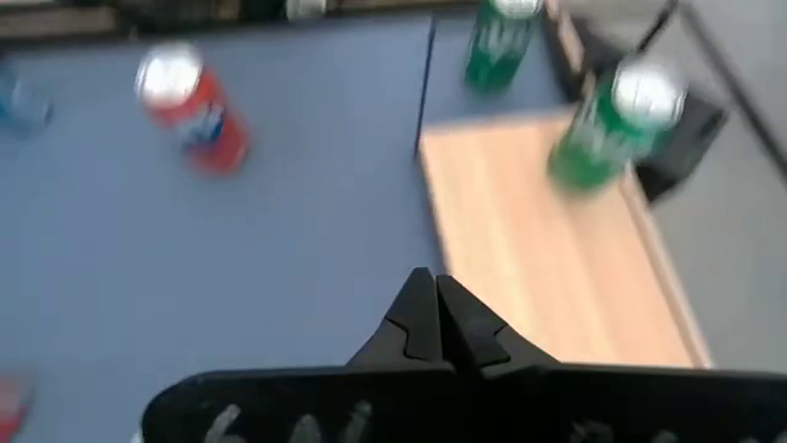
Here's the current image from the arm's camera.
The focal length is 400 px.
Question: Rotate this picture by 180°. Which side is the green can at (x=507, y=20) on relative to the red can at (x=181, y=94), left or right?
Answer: left

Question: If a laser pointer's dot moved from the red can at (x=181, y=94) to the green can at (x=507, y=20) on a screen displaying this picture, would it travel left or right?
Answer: right

